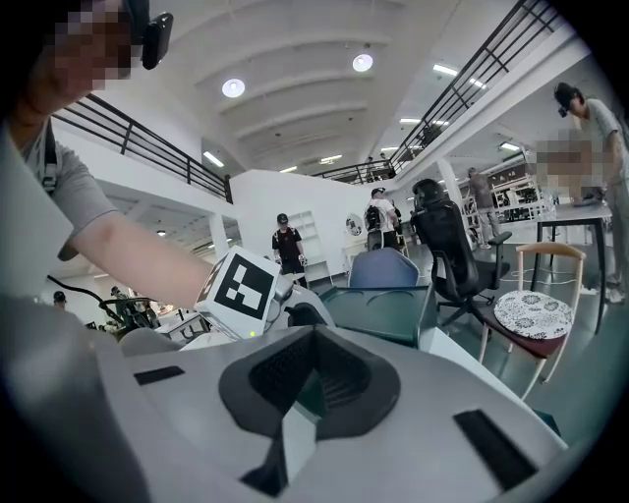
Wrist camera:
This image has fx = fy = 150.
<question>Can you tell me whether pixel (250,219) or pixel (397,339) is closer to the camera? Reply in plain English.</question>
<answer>In the comparison between pixel (250,219) and pixel (397,339), the closer to the camera is pixel (397,339).</answer>
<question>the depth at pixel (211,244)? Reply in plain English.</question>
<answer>The scene depth at pixel (211,244) is 17.1 feet.</answer>
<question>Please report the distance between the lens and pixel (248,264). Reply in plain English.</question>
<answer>The depth of pixel (248,264) is 0.5 feet.</answer>
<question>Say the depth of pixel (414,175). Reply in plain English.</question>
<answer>The image puts pixel (414,175) at a depth of 12.9 feet.</answer>
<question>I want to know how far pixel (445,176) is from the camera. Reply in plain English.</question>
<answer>The scene depth at pixel (445,176) is 9.1 feet.</answer>
